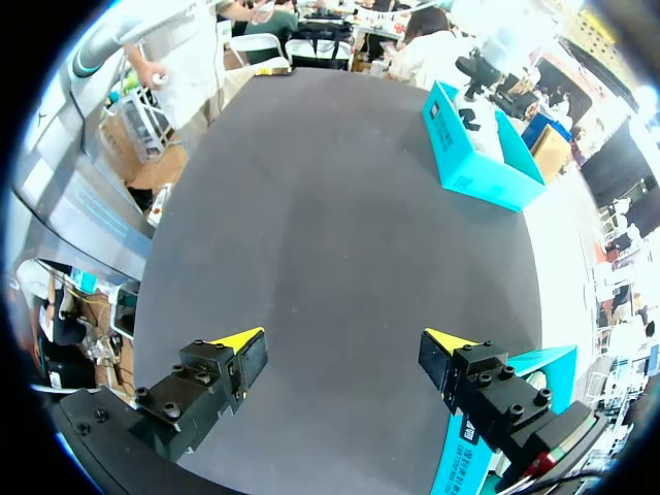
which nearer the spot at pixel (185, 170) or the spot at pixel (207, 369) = the spot at pixel (207, 369)
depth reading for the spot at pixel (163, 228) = 0.348 m
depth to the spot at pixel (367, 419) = 0.286 m
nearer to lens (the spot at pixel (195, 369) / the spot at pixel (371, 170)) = the spot at pixel (195, 369)
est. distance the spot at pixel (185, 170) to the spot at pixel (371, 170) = 0.461 m
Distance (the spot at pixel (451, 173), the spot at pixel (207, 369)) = 0.528 m
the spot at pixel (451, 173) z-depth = 0.433 m
